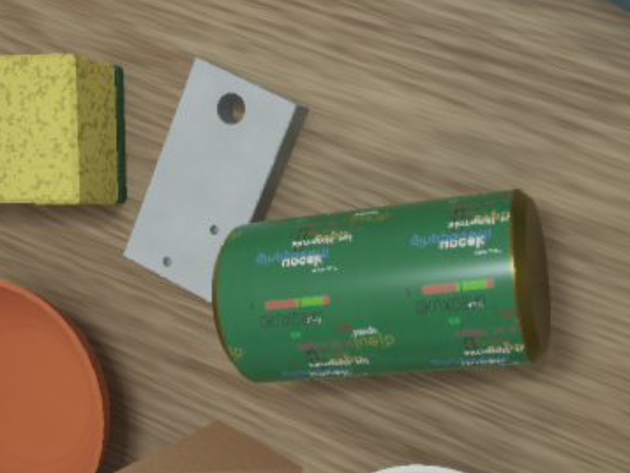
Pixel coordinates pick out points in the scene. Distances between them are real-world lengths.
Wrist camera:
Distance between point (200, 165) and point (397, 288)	0.125m
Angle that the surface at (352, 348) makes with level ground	34 degrees
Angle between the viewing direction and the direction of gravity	22 degrees
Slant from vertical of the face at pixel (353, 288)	83 degrees
